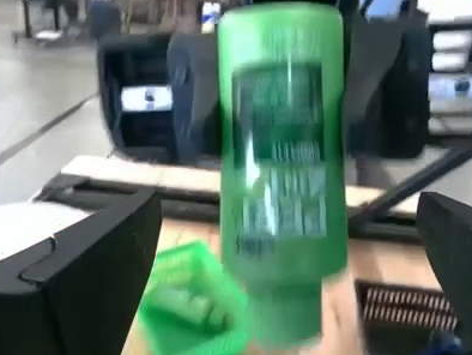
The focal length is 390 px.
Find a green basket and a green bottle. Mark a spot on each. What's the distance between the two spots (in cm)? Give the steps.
Green basket: at (187, 268), depth ≈ 52.7 cm
Green bottle: at (280, 37), depth ≈ 11.0 cm
Offset across the image ≈ 21.8 cm
Depth offset = 52.7 - 11.0 = 41.7 cm
Distance = √(offset across the image² + depth offset²) = √(21.8² + 41.7²) = 47.1 cm
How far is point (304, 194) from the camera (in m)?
0.110
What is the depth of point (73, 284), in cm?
6.4
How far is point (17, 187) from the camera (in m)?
2.368
